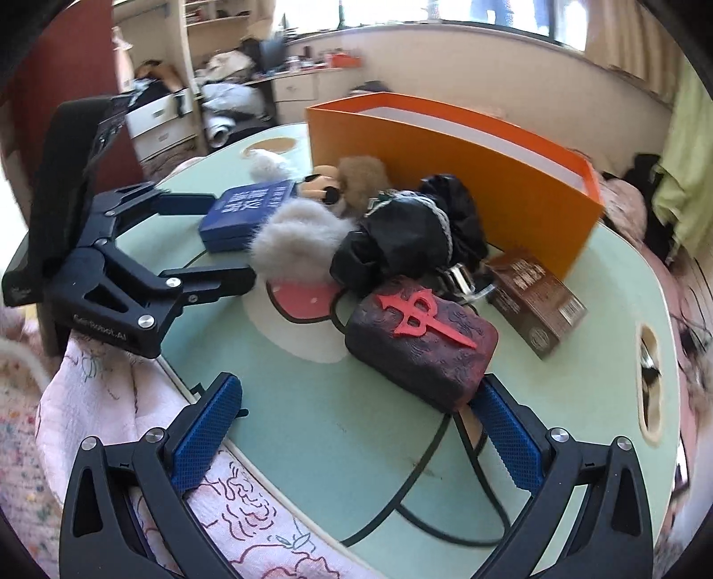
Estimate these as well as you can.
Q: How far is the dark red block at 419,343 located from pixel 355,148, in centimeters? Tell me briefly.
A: Best guess: 18 cm.
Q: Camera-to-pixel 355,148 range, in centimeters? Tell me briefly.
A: Close to 21 cm.
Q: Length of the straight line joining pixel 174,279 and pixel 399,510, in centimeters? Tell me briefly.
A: 14 cm
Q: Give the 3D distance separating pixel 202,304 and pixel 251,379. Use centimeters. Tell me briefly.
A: ~7 cm
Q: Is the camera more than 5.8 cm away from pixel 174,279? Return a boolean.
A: True
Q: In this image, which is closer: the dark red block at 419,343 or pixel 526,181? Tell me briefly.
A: That would be the dark red block at 419,343.
